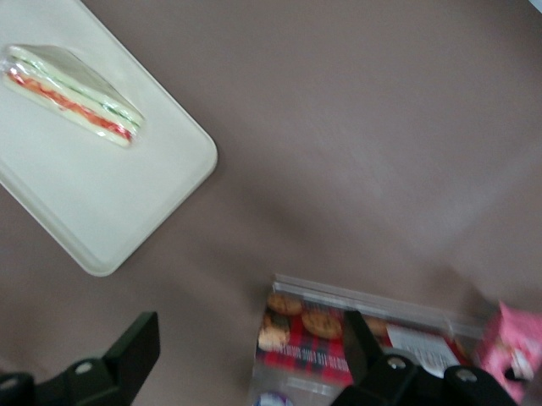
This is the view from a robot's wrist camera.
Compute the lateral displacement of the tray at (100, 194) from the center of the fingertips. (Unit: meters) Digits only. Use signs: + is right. -0.239
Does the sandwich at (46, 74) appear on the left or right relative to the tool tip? left
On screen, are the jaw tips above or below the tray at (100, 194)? Below
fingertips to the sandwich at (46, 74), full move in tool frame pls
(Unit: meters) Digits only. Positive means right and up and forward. -0.245, 0.170, 0.226
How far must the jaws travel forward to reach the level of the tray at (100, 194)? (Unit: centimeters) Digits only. 30.9
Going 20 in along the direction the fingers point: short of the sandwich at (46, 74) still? Nope
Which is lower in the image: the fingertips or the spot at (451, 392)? The spot at (451, 392)
